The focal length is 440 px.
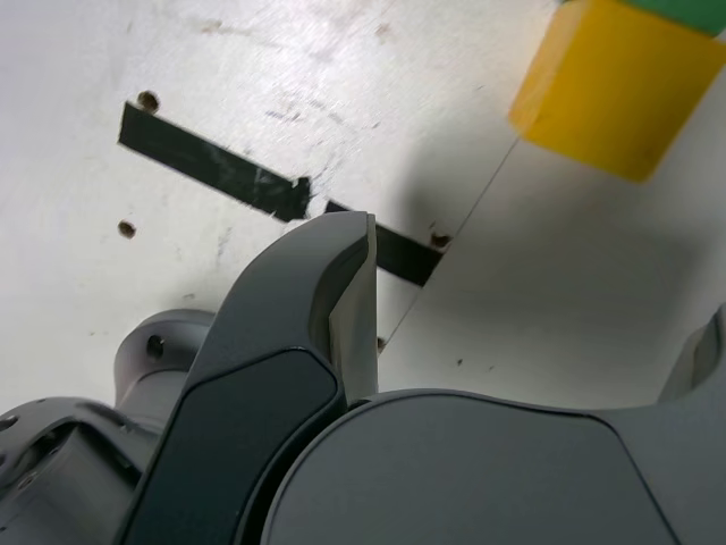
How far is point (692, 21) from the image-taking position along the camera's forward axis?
0.112 metres

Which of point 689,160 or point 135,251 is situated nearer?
point 689,160

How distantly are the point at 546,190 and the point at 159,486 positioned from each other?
0.165 meters

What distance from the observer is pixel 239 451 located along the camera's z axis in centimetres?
6.3

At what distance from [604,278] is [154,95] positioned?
205 millimetres

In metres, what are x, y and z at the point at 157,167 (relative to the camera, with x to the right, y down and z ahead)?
(-0.092, -0.048, 0.200)

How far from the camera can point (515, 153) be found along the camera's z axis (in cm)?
17.0

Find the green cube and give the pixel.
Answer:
(692, 10)

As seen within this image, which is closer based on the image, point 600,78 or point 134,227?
point 600,78

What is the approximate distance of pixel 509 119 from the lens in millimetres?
162

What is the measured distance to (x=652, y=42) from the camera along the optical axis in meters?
0.115

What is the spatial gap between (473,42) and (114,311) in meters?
0.224

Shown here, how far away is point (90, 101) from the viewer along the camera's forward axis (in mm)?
190

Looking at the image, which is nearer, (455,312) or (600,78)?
(600,78)

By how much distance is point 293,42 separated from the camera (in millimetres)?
166

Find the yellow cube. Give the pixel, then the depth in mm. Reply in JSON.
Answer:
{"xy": [613, 85], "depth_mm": 121}

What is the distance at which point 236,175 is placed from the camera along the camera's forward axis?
0.195 meters

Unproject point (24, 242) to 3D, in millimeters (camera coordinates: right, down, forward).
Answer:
(-179, -16, 234)

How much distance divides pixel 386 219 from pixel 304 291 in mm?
110
